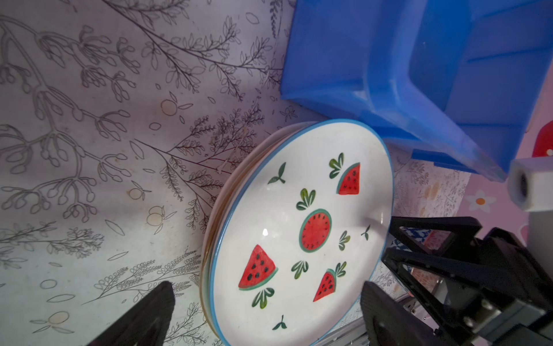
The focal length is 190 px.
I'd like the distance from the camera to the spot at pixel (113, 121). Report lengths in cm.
10.9

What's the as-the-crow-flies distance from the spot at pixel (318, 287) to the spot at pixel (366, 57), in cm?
19.5

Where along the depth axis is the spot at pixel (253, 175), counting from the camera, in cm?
11.6

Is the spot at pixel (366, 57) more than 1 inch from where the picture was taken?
Yes

